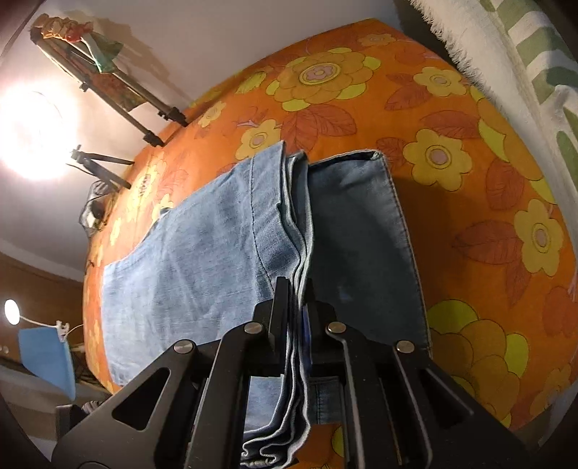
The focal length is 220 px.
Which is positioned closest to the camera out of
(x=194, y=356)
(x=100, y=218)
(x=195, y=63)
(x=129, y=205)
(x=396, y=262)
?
(x=194, y=356)

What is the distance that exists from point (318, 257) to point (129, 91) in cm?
53.9

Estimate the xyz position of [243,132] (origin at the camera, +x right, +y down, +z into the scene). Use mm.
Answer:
(-70, -144, 300)

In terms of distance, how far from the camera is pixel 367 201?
14.3 centimetres

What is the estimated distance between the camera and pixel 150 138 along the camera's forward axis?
0.403 meters

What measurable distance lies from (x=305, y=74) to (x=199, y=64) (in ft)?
0.876

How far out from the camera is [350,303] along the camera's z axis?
0.419ft

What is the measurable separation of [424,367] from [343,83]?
0.316 metres

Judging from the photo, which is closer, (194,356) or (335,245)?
(194,356)

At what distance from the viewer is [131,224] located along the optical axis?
1.293 feet

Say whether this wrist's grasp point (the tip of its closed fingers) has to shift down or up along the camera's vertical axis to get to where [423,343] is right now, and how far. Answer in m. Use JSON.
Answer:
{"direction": "down", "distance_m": 0.035}

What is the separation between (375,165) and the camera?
142 millimetres

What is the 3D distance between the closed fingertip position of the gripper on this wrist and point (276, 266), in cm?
1.9

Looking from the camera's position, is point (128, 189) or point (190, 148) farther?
point (128, 189)

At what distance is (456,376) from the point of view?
4.25 inches

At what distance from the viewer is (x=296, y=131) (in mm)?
253

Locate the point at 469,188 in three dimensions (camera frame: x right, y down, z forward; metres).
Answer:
(0.157, -0.037, 0.148)

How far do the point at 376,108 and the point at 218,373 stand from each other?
0.892 ft

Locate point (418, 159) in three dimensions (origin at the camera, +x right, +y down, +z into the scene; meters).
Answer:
(0.120, -0.067, 0.177)

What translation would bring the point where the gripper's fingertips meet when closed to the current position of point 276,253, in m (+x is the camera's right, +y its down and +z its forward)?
(-0.010, -0.023, 0.007)

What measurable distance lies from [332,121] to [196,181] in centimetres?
21.4

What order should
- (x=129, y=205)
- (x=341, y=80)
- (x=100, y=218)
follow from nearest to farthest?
(x=341, y=80), (x=129, y=205), (x=100, y=218)

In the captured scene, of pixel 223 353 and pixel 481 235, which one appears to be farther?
pixel 481 235

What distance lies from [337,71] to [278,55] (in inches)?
7.42

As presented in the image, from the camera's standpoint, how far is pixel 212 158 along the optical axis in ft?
1.025

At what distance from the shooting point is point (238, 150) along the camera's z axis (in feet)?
0.950

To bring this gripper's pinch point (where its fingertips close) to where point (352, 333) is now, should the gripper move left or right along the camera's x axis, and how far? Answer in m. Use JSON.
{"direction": "right", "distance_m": 0.022}
